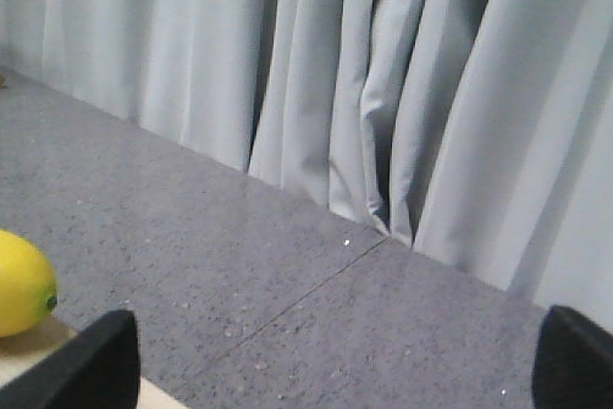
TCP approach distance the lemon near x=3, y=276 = 21 centimetres.
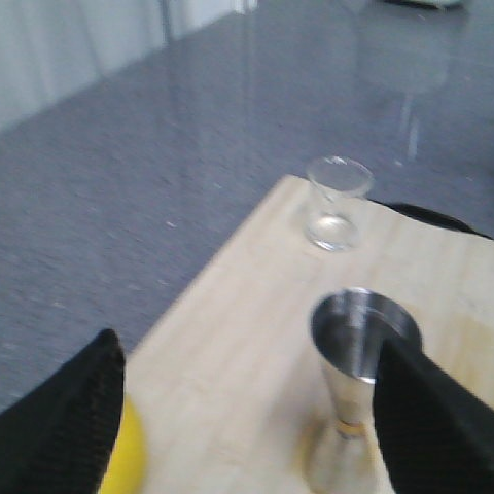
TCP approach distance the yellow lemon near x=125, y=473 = 8 centimetres.
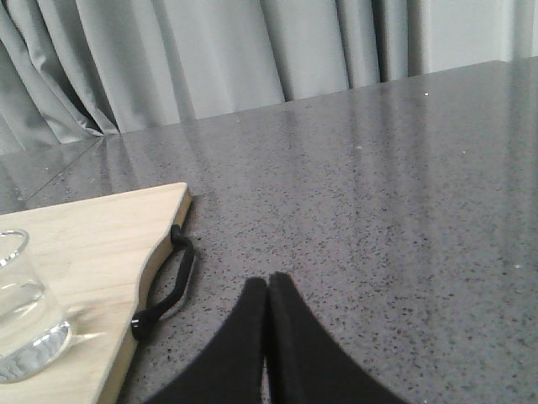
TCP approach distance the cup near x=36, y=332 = 7 centimetres.
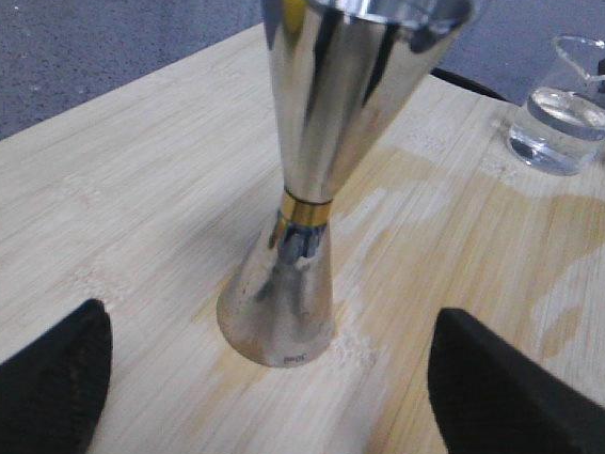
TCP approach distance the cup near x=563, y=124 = 17 centimetres.
